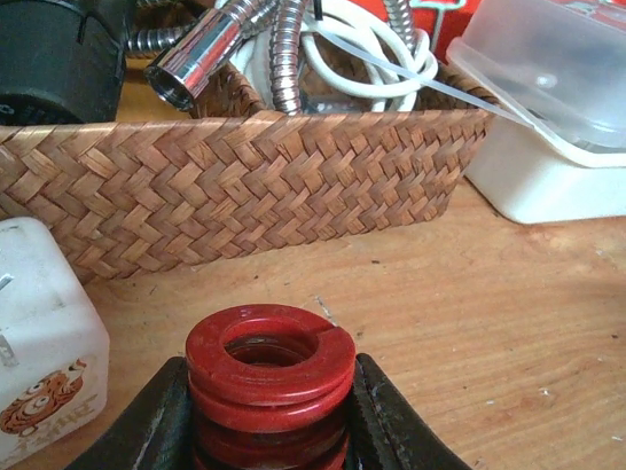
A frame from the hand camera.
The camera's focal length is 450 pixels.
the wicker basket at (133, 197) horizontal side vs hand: left
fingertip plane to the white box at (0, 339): 0.020m
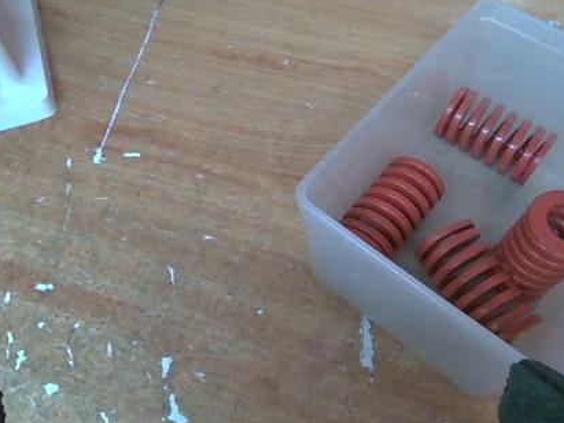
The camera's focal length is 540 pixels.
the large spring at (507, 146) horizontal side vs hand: right
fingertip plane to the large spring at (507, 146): 0.177m
